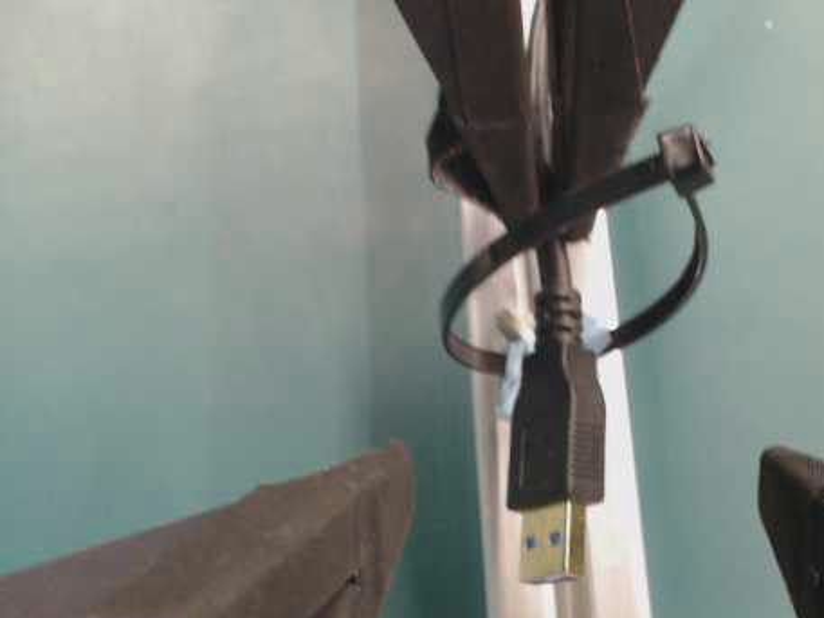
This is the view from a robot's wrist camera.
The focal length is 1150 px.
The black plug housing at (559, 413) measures 15 millimetres across.
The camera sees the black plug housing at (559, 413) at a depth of 176 millimetres.
